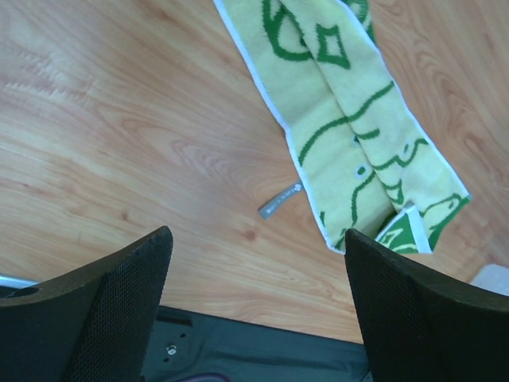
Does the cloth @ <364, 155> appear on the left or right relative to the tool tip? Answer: Right.
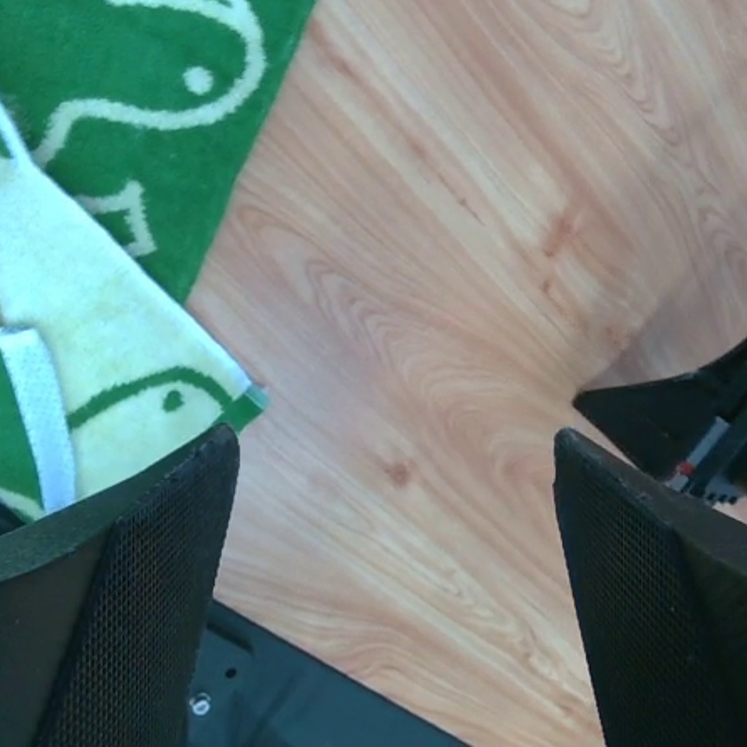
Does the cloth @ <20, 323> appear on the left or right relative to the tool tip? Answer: Left.
